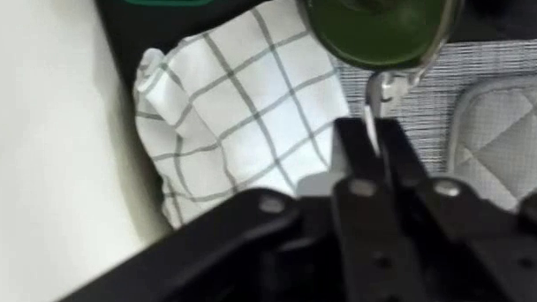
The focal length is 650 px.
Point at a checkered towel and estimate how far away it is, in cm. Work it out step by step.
Location: (239, 100)
Edge pixels: (142, 142), (338, 78)
Apparent span = √((338 - 142)² + (142 - 78)²) = 206 px
Physical span ≈ 15.1 cm
Depth = focal length × physical span / apparent span = 650 × 15.1 / 206 = 47.6 cm
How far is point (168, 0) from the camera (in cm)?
47.5
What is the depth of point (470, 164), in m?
0.489
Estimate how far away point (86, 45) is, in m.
0.458
